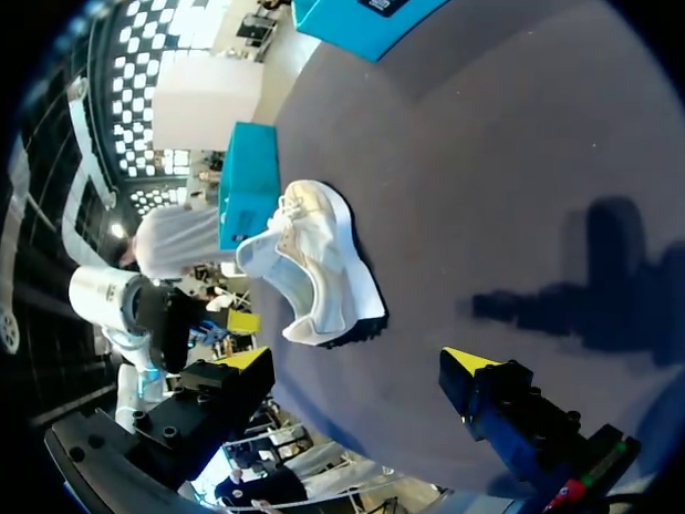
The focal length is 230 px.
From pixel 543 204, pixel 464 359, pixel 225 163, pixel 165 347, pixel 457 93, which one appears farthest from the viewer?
pixel 225 163

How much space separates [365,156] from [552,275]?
0.899ft

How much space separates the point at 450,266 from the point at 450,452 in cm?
23.7

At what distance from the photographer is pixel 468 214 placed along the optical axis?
0.19m

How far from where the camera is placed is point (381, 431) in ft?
0.97

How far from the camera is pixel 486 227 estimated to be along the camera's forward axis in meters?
0.18

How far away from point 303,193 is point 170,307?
24.9cm

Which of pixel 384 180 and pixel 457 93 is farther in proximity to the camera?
pixel 384 180

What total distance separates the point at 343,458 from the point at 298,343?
2.34 m

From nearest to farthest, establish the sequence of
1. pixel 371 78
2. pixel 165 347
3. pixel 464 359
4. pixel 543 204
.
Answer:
pixel 464 359 < pixel 543 204 < pixel 165 347 < pixel 371 78

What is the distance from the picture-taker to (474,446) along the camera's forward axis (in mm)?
165

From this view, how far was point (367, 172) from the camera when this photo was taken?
1.003 ft

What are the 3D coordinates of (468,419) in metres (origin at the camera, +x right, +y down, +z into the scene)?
(0.048, 0.062, 0.064)

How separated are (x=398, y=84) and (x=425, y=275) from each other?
9.99 inches

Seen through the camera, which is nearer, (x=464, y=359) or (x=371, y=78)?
(x=464, y=359)

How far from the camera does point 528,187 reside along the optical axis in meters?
0.14

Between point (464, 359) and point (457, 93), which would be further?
point (457, 93)

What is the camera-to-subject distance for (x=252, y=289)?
0.94 metres

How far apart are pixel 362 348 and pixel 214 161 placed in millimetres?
7393

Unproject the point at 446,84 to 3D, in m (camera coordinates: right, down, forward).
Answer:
(0.111, -0.195, 0.188)

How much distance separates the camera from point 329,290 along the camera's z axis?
271mm

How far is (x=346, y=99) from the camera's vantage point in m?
0.34

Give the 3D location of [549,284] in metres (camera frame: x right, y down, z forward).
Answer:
(0.162, 0.020, 0.129)
